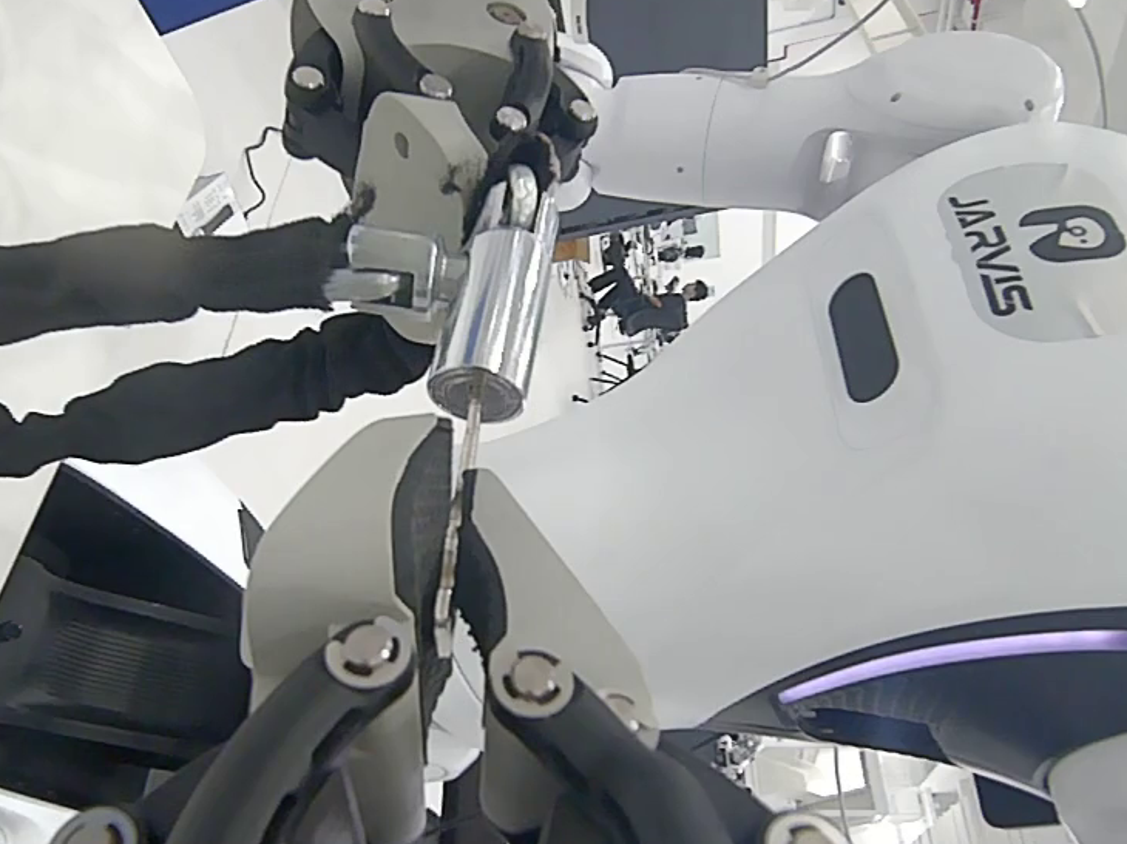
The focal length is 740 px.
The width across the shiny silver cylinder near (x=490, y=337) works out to 1.5 centimeters.
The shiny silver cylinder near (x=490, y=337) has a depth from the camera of 13.0 centimeters.
